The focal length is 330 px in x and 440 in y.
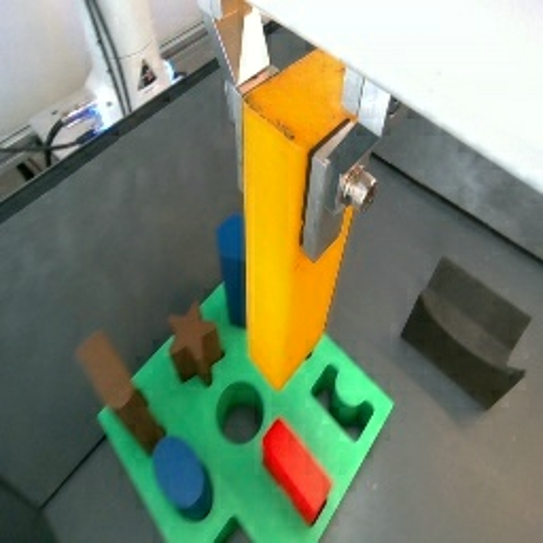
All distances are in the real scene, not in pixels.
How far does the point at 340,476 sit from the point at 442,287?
0.876 feet

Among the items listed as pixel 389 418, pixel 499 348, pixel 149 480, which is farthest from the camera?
pixel 499 348

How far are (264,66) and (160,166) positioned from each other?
1.070 feet

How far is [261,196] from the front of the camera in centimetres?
14.5

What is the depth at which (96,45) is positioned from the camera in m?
0.509

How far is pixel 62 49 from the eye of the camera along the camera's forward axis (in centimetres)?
72.0

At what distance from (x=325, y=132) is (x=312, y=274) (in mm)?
67

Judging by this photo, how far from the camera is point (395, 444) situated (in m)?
0.388

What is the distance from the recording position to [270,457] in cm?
29.8

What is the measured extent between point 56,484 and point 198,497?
0.674 feet

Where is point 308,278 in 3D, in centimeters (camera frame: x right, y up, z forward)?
(2.3, -0.2, 17.3)

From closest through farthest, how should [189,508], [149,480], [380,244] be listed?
[189,508] → [149,480] → [380,244]

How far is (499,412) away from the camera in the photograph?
0.403 metres

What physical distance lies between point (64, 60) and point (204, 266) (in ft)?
1.868

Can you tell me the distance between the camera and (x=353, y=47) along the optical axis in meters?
0.080

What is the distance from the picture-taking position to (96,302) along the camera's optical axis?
390 mm

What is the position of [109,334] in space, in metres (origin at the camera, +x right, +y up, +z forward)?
(-0.188, -0.054, 0.398)

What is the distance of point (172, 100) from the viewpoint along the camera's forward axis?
44.0 centimetres

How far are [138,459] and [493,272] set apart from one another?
0.523 meters

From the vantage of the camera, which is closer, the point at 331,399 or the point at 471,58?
the point at 471,58

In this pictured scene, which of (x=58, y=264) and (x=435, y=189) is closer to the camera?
(x=58, y=264)

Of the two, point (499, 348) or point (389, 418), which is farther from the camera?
point (499, 348)

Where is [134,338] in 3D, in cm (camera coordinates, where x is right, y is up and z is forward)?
(-16.3, -6.0, 41.4)
